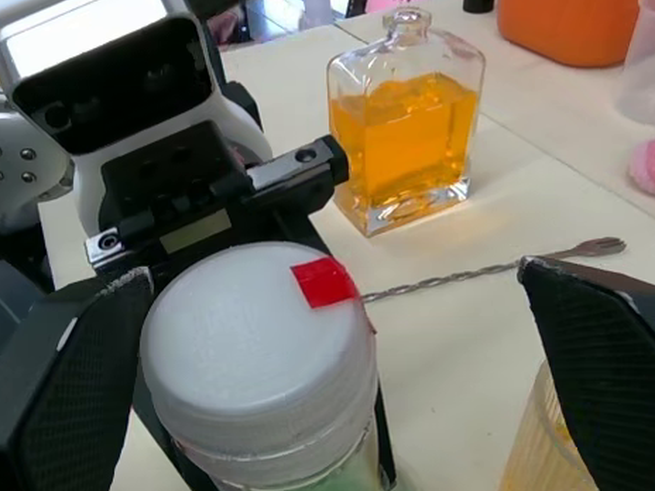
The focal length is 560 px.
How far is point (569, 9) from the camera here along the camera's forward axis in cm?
52.9

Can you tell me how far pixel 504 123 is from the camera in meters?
0.50

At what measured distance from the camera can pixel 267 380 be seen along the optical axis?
0.08 m

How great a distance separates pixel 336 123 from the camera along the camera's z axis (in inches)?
14.54

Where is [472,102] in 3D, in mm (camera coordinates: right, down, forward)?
(94, -93, 370)

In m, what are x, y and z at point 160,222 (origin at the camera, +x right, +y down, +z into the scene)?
(-0.043, -0.006, 0.139)

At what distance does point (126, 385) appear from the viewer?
0.08 m

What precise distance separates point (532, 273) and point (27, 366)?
81mm

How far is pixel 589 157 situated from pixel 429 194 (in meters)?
0.15

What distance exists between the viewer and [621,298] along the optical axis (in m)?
0.08

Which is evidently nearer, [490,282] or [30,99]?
[30,99]

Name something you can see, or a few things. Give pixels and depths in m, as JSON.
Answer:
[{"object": "square bottle", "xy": [407, 140], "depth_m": 0.361}, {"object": "long spoon", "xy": [496, 270], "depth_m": 0.367}]

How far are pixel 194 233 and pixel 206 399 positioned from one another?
0.226 feet

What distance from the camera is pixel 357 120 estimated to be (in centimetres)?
34.5

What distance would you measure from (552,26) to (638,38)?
0.10 metres

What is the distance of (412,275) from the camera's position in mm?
366

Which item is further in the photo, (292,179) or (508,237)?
(508,237)

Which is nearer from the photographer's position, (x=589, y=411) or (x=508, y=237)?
(x=589, y=411)
